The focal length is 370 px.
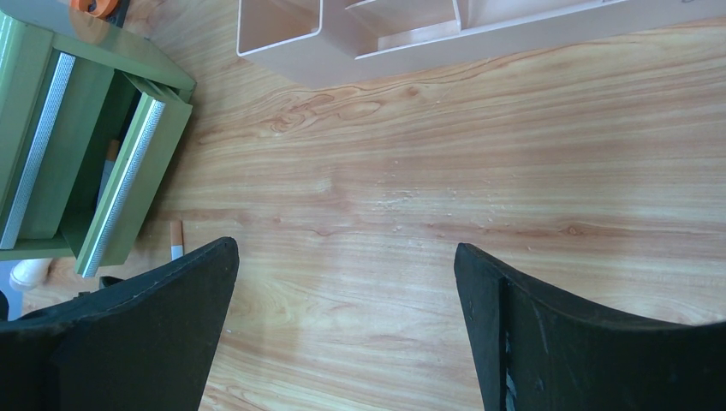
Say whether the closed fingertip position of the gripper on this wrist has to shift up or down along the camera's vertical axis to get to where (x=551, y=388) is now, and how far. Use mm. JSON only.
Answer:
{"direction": "down", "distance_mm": 19}

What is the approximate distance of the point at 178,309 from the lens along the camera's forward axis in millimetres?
101

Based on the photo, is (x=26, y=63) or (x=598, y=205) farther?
(x=26, y=63)

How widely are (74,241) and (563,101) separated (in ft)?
1.858

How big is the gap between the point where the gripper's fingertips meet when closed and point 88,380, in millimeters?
94

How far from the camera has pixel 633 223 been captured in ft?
0.727

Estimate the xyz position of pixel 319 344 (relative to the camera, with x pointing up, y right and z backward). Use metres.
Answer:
(-0.131, -0.036, -0.339)

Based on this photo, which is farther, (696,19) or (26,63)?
(26,63)

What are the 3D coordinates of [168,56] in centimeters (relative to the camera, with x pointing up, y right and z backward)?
(20.1, -26.0, -49.6)

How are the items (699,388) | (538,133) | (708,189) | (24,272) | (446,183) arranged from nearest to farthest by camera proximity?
(699,388), (708,189), (538,133), (446,183), (24,272)

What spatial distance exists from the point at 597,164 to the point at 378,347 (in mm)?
213

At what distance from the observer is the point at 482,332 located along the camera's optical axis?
114 mm

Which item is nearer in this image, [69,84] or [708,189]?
[708,189]

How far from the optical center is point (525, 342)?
84mm

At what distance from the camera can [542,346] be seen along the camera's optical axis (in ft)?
0.251

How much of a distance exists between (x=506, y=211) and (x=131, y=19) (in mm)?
612

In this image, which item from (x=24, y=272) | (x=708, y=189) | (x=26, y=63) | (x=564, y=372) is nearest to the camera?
(x=564, y=372)

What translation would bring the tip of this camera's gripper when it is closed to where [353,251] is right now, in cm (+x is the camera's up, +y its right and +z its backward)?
(-2.4, 0.1, -17.7)

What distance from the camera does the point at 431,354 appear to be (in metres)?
0.284

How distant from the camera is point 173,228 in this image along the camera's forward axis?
461mm

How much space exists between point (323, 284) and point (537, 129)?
22.0 cm

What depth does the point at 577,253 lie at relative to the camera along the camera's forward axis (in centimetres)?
23.6

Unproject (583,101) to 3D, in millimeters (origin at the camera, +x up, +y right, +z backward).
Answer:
(67, 147, -239)

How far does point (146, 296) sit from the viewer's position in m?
0.087

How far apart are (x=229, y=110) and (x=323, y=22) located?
0.219 m

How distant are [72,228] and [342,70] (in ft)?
1.427

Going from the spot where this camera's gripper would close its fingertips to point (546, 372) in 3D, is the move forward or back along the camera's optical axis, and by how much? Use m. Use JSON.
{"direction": "back", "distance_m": 0.075}
